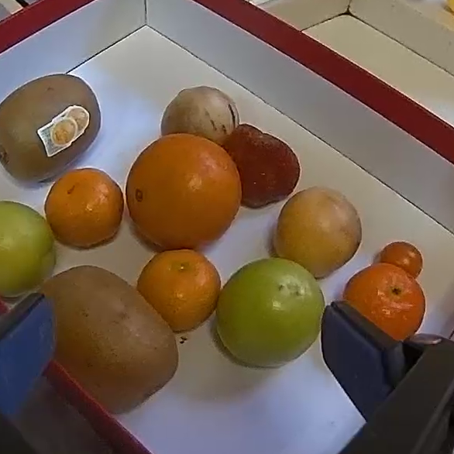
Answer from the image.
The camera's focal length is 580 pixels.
Which direction, left or right, should a viewer glance to move from the strawberry at x=263, y=164 over to the kiwi at x=110, y=336 in this picture?
Answer:
Left.
If this photo were rotated a quarter turn counterclockwise, would the strawberry at x=263, y=164 end up above or below the kiwi at x=110, y=336?
Answer:
Above.
Scanning upward from the bottom edge of the image, which of the strawberry at x=263, y=164 or the kiwi at x=110, y=336 do you hit last?
Answer:
The strawberry.
